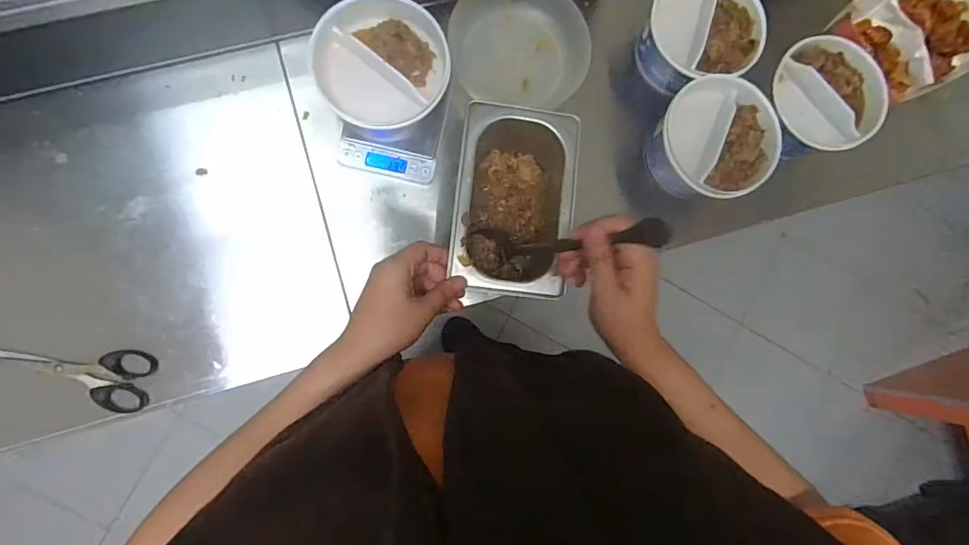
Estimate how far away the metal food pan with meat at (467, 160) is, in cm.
50.8
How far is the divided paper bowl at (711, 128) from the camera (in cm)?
56.1
